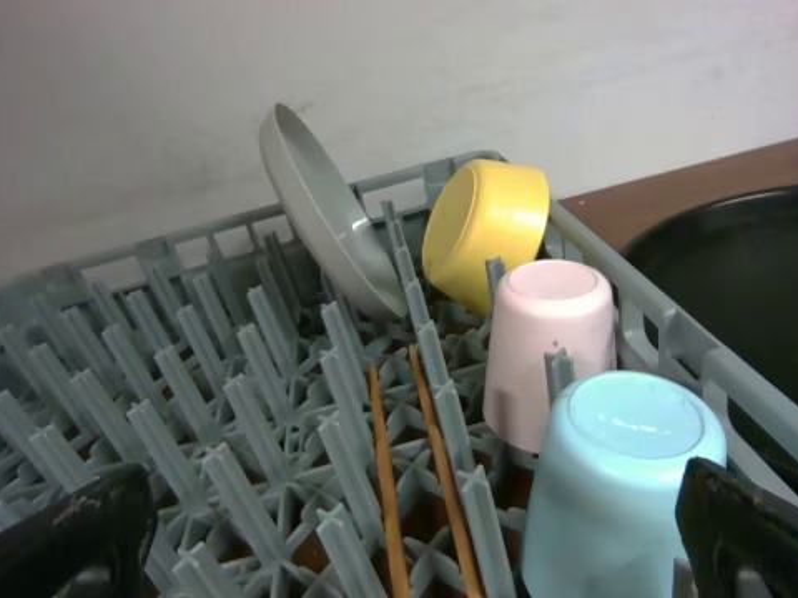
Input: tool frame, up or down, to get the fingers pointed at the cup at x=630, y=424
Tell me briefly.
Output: The gripper should go down.
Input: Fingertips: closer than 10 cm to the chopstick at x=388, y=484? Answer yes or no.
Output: no
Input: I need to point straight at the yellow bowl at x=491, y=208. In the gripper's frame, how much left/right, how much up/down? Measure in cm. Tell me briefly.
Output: You'd move 4.7 cm right and 3.0 cm down.
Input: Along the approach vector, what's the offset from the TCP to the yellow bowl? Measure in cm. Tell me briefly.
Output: The yellow bowl is 27.4 cm ahead.
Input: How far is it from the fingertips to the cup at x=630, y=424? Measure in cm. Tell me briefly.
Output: About 11.3 cm.
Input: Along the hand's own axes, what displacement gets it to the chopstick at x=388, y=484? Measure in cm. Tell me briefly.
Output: It's 1.7 cm left, 14.5 cm down and 14.7 cm forward.
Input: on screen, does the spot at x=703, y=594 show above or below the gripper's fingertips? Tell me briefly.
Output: In the photo, the spot at x=703, y=594 is below the gripper's fingertips.
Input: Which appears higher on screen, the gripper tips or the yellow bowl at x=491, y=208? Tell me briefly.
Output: The yellow bowl at x=491, y=208 is higher in the photo.
